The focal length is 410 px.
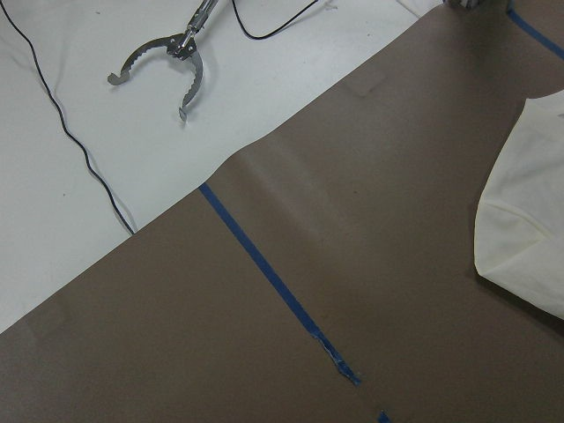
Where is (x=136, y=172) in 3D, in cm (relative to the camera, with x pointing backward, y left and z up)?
(-58.8, 21.0, 6.0)

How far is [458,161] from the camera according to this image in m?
0.42

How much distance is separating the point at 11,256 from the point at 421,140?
22.08 inches

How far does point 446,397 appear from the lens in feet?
1.16

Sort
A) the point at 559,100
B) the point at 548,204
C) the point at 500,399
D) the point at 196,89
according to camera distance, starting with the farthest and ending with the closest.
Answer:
the point at 196,89, the point at 559,100, the point at 548,204, the point at 500,399

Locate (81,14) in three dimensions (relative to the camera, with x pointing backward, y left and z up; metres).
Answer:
(-0.709, 0.349, 0.347)

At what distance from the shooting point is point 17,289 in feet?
1.81

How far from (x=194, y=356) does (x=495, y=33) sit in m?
0.48

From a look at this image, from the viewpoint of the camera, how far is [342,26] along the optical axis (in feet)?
2.05

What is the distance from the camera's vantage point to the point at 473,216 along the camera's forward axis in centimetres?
40.1

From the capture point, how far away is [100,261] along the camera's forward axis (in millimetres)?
437

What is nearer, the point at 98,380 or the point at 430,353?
the point at 430,353

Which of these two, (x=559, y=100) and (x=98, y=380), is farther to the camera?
(x=559, y=100)

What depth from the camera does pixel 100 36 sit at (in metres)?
0.69

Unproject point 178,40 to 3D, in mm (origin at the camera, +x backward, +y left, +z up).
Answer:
(-628, 159, 265)

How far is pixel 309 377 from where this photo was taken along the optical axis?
37.3cm

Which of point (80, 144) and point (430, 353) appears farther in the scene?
point (80, 144)

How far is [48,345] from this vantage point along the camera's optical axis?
0.41 m

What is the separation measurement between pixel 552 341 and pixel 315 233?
0.753 ft

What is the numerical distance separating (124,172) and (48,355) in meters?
0.27

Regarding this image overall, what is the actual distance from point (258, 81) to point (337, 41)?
5.24 inches

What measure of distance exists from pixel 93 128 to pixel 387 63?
0.44m

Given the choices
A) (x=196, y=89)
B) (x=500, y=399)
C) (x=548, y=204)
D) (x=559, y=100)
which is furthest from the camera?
(x=196, y=89)
